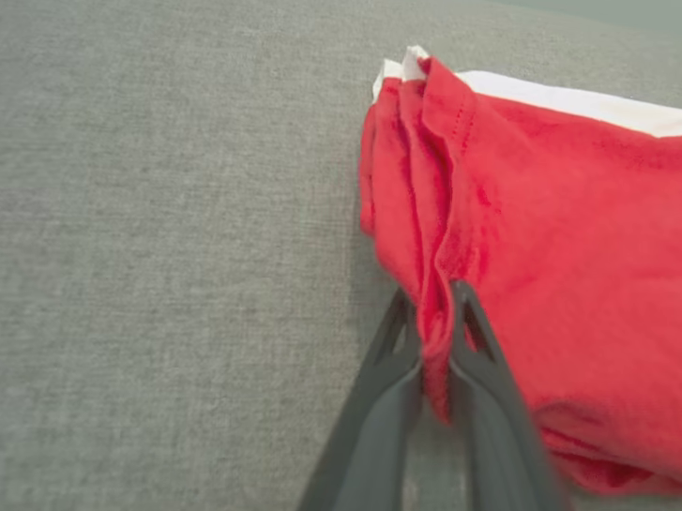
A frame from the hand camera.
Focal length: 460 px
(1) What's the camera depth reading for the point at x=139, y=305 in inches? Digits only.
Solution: 5.1
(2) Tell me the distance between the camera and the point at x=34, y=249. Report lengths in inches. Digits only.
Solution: 5.4
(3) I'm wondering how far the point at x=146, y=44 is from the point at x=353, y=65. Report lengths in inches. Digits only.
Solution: 3.4
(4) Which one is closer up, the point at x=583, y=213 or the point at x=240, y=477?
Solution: point at x=240, y=477
